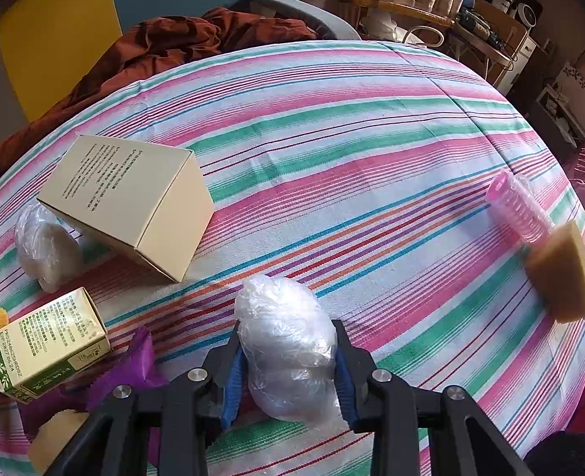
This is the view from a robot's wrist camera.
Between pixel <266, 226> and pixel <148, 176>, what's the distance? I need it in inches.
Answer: 2.8
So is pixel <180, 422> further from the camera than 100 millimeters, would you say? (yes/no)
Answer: No.
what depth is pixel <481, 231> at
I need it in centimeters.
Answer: 15.5
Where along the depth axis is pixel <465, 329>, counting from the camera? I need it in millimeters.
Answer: 122
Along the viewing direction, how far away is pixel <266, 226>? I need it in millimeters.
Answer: 143
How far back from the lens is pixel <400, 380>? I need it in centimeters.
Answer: 6.9
